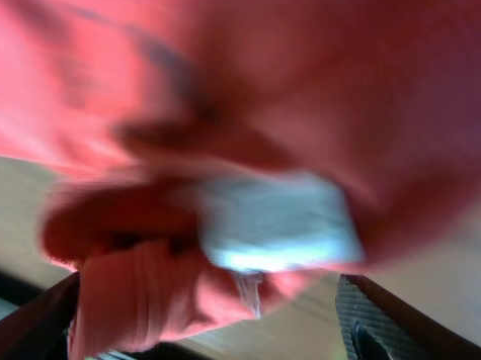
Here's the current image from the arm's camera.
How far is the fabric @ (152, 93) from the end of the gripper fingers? 8.4 cm.
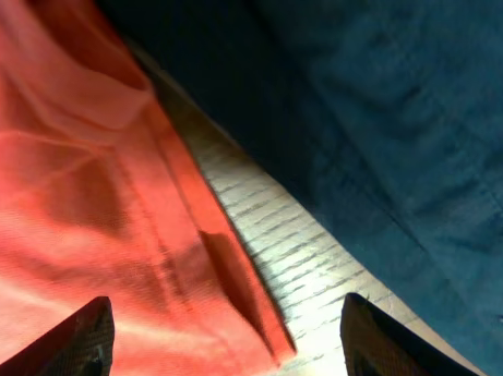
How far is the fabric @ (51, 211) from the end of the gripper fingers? 6.8 cm.
